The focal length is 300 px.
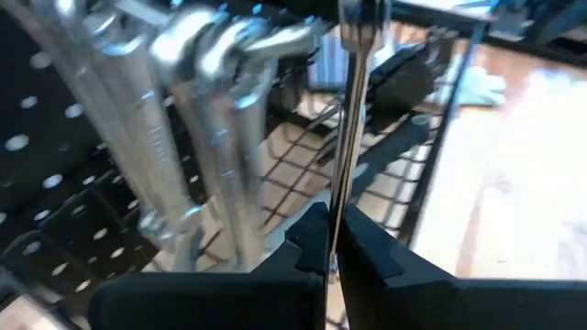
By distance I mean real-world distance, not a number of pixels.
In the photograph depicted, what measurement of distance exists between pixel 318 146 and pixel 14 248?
249 mm

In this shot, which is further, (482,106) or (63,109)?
(482,106)

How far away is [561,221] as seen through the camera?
1.005 ft

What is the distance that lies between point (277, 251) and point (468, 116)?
17.28 inches

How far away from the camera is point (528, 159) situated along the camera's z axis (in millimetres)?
365

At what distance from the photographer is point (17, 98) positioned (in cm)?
11.9

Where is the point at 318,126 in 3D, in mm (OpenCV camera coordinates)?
(26, -48, 344)

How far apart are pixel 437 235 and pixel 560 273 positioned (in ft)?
0.358

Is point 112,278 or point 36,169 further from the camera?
point 112,278

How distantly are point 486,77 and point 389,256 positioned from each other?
514 millimetres

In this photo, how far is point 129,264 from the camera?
21.2 centimetres

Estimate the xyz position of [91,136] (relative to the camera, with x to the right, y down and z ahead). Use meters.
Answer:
(-0.106, -0.016, 0.152)

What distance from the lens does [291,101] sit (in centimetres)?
35.0

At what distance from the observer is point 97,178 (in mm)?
164

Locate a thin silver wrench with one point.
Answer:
(349,119)

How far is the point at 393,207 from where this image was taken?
0.306 meters

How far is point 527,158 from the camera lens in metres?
0.368
